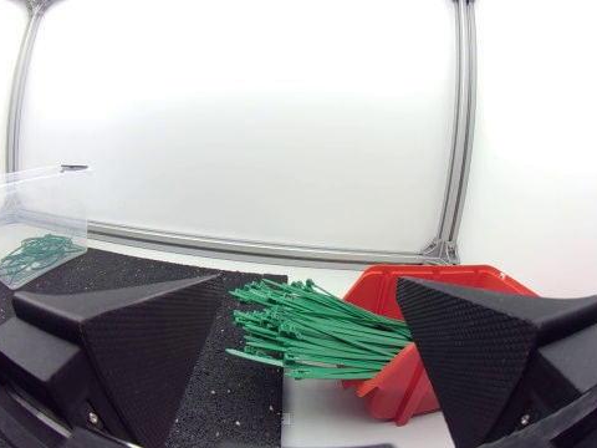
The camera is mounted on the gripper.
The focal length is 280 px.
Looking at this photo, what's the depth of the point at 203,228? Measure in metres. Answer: Close to 0.639 metres.
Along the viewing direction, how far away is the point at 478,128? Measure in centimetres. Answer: The camera is 51.1 centimetres from the point at 478,128.
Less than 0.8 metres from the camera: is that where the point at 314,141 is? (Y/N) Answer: Y
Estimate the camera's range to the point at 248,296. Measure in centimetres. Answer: Around 27.7 centimetres.
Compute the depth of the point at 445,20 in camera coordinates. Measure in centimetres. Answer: Maybe 49.9 centimetres.
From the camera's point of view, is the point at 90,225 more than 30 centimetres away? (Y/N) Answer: Y
